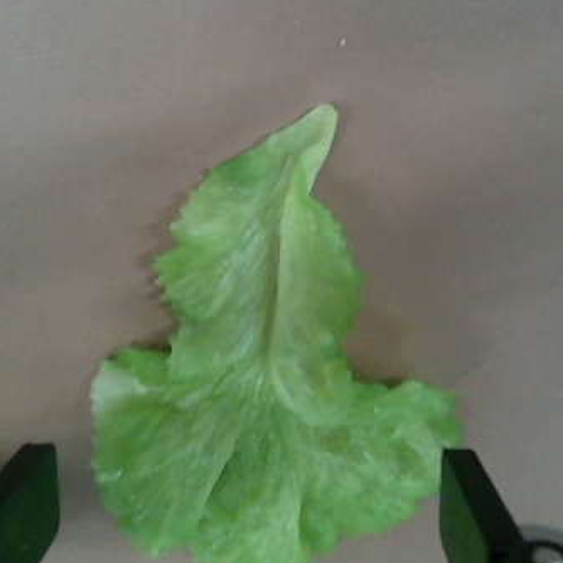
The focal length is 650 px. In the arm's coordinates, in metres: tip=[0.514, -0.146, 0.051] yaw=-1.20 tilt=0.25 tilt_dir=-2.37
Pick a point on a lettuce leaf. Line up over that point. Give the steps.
Lettuce leaf: at (246, 450)
Spot straight below the gripper: (247, 373)
Offset right in the image ≈ -0.001 m
Offset up in the image ≈ -0.034 m
Image right, in the arm's axes = (cos(yaw), sin(yaw)) = (cos(-1.20), sin(-1.20)) = (0.362, -0.932)
Image up, in the arm's axes = (-sin(yaw), cos(yaw)) = (0.932, 0.362)
Move = offset right · image right + offset up · image up = -0.001 · (0.362, -0.932) + (-0.034) · (0.932, 0.362) = (-0.032, -0.011) m
Goal = tip + move = (0.514, -0.146) + (-0.032, -0.011) = (0.482, -0.157) m
Distance to move = √((-0.032)² + (-0.011)²) = 0.034 m
Already lined up (within 0.02 m)? 0.034 ≥ 0.02, so no
